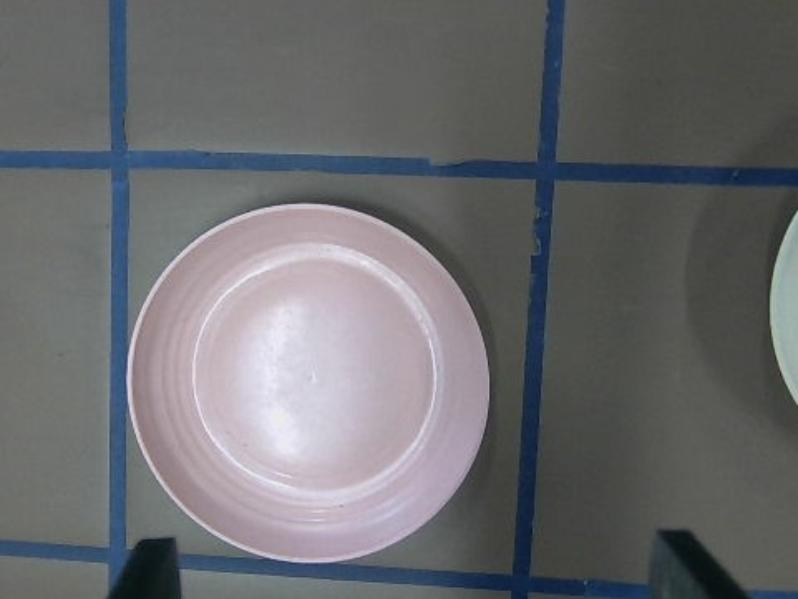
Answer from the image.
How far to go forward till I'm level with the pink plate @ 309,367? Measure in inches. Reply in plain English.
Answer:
About 11.4 inches along the axis.
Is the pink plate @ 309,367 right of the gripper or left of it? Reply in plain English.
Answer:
Should be left.
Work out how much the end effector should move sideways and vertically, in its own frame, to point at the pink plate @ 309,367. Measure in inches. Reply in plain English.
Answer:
The gripper should go 1.5 inches left and 1.2 inches down.
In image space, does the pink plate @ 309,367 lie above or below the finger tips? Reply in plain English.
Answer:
In the photo, the pink plate @ 309,367 is above the finger tips.
